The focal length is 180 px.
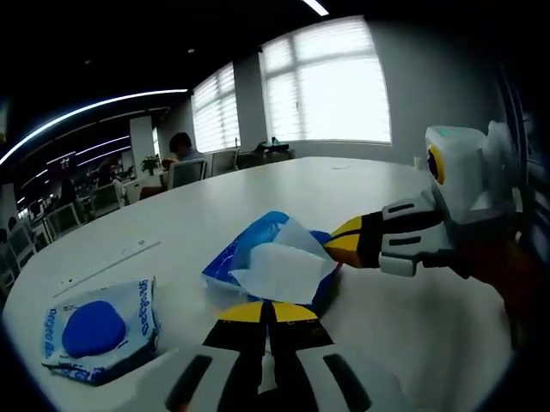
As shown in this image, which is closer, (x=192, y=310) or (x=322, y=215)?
(x=192, y=310)

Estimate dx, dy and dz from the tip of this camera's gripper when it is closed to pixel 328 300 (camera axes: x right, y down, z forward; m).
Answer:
(0.060, 0.034, 0.042)

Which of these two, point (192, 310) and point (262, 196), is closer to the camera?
point (192, 310)

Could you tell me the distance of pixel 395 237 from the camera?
4.94 inches

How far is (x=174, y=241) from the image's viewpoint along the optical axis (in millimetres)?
313

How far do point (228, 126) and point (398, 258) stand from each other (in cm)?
384.4

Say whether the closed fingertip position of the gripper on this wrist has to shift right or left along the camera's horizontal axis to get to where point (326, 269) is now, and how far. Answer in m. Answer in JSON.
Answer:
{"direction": "right", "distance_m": 0.055}

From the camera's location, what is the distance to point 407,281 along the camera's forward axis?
0.541 feet

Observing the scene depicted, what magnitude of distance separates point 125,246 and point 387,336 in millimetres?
467

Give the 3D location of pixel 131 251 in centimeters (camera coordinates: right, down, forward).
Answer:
(-28.4, 6.7, 28.0)

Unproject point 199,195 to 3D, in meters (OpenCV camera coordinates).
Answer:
(-0.274, -0.087, 0.645)

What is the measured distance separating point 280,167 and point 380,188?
0.71 metres

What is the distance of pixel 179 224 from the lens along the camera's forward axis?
0.39 m

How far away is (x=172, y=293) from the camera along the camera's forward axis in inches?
7.31

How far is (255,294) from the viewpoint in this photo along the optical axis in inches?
5.22

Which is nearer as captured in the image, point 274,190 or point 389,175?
point 274,190

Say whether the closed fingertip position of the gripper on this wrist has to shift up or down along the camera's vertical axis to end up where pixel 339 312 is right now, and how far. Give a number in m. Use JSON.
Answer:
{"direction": "down", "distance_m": 0.040}

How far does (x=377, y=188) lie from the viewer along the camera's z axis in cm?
53.4

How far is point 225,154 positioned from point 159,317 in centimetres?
260.9

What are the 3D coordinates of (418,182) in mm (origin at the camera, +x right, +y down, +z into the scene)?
(639, -158, 598)

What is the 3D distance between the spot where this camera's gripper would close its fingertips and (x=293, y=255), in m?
0.03

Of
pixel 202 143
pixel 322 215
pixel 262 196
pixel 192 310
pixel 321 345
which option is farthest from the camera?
pixel 202 143

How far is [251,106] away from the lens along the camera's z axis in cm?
266.9

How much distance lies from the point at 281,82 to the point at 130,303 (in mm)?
2934

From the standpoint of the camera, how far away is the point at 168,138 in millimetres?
4872

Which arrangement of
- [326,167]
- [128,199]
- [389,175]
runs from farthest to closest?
[128,199] → [326,167] → [389,175]

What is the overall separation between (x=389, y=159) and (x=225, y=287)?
1966 millimetres
